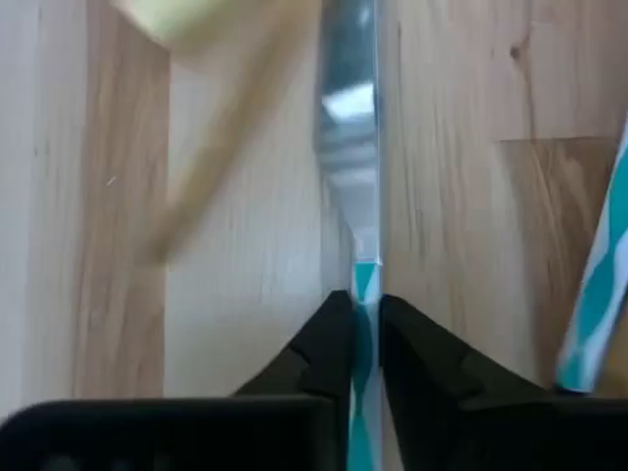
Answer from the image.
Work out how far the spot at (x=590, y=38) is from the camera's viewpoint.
9 centimetres.
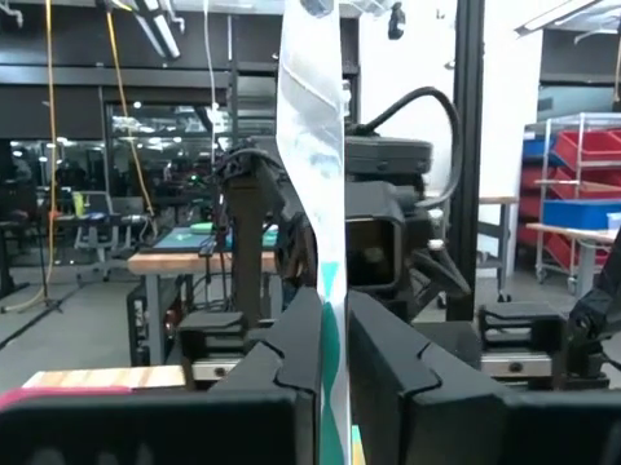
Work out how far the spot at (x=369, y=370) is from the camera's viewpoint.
8 centimetres.
